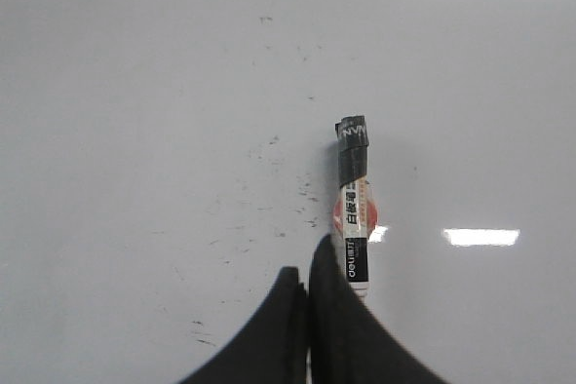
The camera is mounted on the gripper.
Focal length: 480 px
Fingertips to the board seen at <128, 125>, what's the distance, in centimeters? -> approx. 28.0cm
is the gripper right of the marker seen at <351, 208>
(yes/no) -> no
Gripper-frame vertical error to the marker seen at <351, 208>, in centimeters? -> 4.6cm down
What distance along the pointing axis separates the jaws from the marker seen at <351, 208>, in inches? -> approx. 7.5in
